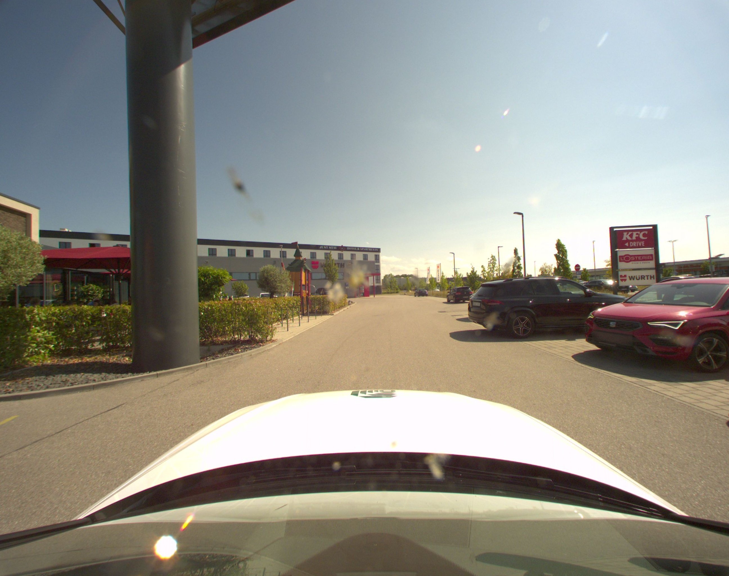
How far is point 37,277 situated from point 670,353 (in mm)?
13339

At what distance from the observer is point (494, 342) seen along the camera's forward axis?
7.37 metres

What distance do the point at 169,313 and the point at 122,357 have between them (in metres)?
2.14

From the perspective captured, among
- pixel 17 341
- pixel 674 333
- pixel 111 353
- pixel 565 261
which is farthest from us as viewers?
pixel 565 261

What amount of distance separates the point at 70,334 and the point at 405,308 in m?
17.4

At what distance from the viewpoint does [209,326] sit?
7.69m

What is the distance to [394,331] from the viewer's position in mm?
9423

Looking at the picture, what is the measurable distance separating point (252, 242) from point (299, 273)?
5426 cm

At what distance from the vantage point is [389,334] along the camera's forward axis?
8.99 meters

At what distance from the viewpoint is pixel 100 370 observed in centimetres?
555

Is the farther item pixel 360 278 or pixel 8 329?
pixel 360 278

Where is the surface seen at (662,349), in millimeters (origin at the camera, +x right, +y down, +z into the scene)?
(5067, 1073, 4716)

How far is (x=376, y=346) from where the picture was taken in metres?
7.20

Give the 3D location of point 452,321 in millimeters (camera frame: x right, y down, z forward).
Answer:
(3649, 1535, 12084)

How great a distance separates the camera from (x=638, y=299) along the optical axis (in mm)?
5972

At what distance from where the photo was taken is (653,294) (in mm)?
5767

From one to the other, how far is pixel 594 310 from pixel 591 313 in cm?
8

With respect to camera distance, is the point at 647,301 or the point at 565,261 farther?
the point at 565,261

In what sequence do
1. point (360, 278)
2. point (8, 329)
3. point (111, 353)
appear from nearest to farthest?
1. point (8, 329)
2. point (111, 353)
3. point (360, 278)

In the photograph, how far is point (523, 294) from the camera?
26.4ft

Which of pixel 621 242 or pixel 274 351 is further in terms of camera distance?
pixel 621 242

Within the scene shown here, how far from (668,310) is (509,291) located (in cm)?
344

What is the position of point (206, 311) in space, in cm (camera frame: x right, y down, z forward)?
(-455, 68, 760)
